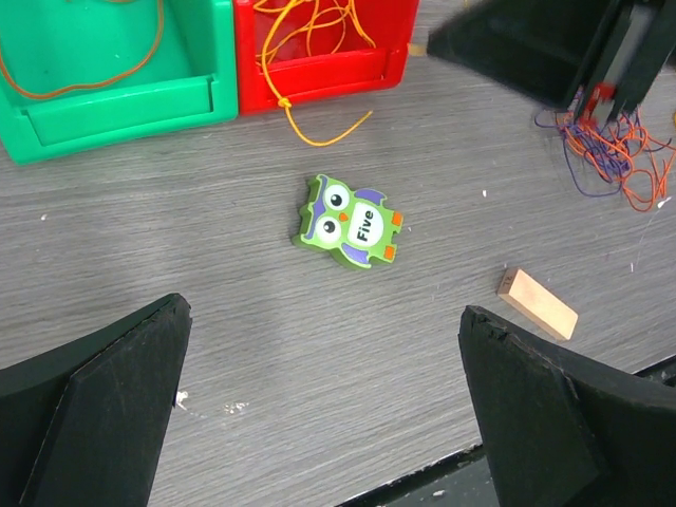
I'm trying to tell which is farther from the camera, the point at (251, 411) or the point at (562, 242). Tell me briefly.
The point at (562, 242), I'd say.
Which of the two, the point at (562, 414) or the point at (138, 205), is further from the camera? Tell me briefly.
That's the point at (138, 205).
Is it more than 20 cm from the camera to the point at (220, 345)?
Yes
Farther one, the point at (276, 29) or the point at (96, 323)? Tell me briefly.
The point at (276, 29) is deeper.
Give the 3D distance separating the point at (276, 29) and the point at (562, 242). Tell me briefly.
It's about 29.8 cm.
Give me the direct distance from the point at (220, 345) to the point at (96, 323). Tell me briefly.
About 7.2 cm, straight-line.
